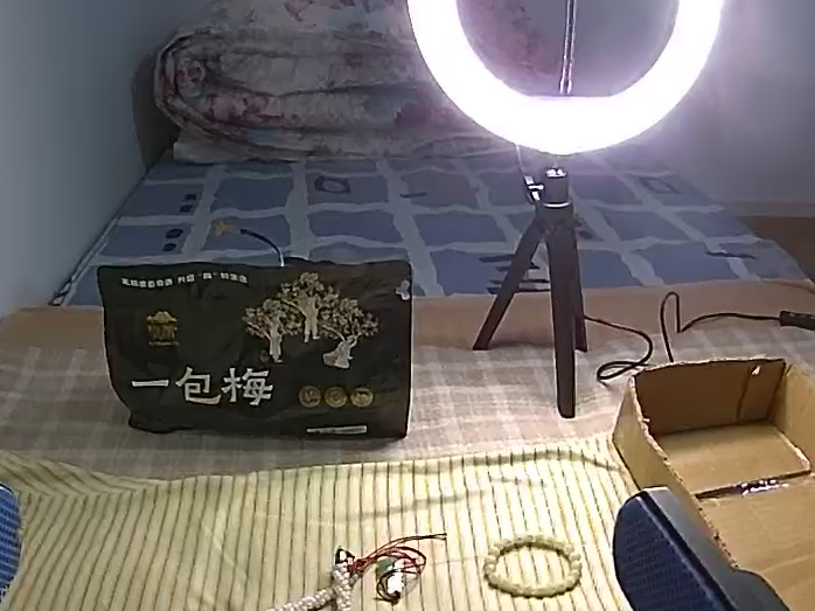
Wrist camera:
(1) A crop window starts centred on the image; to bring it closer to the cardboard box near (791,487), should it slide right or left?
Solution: Right.
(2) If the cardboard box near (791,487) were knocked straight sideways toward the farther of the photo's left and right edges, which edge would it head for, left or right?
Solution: Left.
